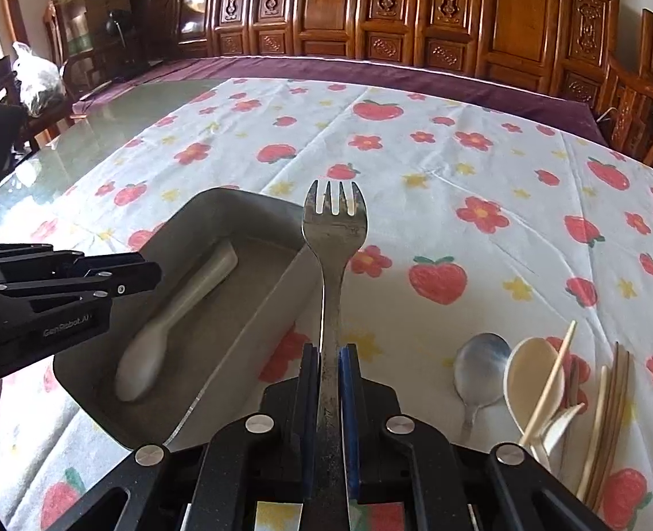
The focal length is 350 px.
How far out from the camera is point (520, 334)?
242 millimetres

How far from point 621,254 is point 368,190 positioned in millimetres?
299

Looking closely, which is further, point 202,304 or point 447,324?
point 202,304

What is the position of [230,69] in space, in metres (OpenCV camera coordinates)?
(-0.363, -0.745, 1.161)

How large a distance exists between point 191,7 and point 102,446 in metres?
1.843

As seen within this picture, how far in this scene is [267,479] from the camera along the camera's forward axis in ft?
0.217

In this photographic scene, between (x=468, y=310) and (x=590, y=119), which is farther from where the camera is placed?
(x=590, y=119)

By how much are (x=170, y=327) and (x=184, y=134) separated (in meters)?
0.377

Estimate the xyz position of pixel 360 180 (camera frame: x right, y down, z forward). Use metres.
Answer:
(0.037, -0.094, 0.385)

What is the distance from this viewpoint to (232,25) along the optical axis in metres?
1.272

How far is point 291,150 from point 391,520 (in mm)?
418

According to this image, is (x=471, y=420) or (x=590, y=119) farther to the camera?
(x=590, y=119)

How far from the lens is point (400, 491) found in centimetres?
6.6

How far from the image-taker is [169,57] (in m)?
1.483

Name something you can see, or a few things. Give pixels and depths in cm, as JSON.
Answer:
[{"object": "metal spoon", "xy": [480, 364], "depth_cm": 21.9}, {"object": "metal fork", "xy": [334, 249], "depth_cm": 15.3}]

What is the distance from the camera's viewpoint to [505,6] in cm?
81.9

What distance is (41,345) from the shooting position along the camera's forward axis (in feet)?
0.334

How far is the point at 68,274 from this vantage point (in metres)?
0.168
